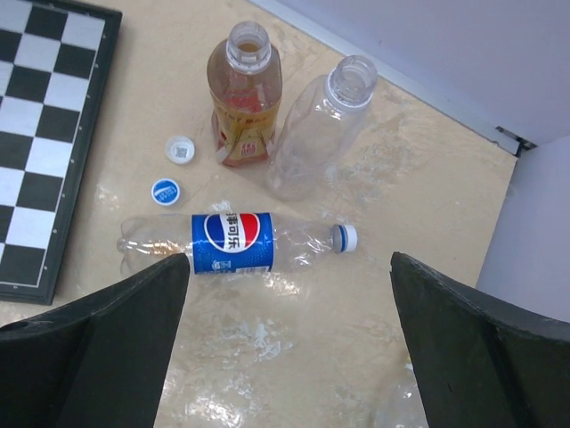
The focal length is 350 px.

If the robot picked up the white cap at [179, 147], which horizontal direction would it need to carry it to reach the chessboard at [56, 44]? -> Left
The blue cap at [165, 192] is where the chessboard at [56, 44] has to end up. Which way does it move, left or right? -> Right
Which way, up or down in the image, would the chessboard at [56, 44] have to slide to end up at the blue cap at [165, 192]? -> Down
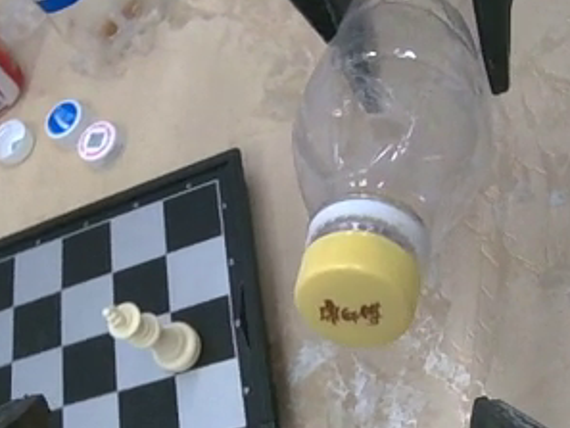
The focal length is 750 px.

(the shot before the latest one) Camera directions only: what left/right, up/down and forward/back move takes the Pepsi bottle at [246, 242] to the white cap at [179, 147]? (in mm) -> 79 mm left, then 101 mm up, then 47 mm forward
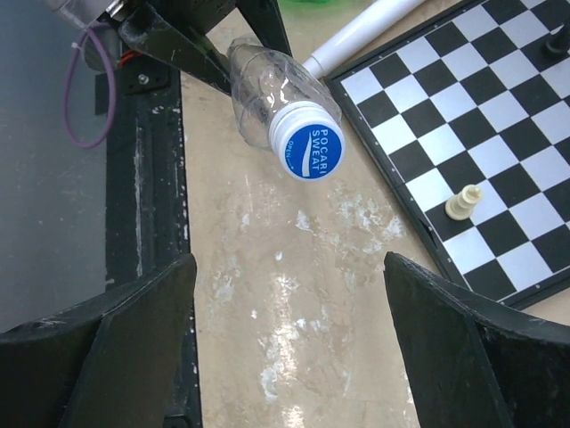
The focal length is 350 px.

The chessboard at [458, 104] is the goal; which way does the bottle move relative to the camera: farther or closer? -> Farther
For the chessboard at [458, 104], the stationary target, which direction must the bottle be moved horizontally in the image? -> Right
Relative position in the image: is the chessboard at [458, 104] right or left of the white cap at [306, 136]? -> Right
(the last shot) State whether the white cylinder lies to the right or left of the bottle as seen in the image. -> Right
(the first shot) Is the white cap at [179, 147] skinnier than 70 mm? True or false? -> True
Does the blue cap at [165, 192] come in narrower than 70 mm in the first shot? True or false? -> True
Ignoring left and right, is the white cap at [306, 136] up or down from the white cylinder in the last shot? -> Down
